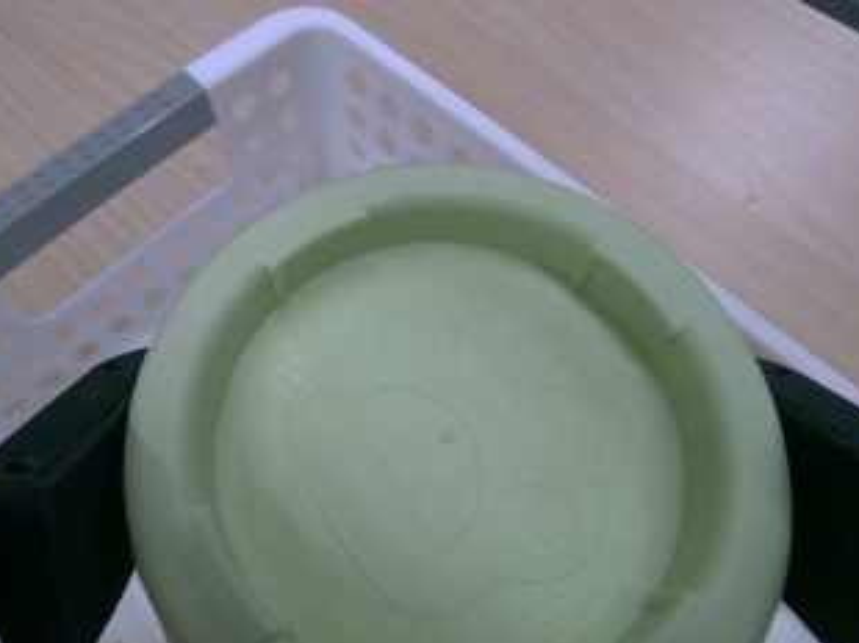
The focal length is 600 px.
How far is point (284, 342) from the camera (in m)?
0.081
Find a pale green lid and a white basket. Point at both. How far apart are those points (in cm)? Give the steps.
Pale green lid: pixel (455, 444), depth: about 7.6 cm
White basket: pixel (65, 167), depth: about 15.8 cm
Difference across the image: about 10.9 cm
Depth difference = 15.8 - 7.6 = 8.2 cm
Straight-line distance = sqrt(difference across the image^2 + depth difference^2) = sqrt(10.9^2 + 8.2^2) = 13.6 cm
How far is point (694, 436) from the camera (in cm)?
7.5
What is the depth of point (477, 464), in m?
0.076
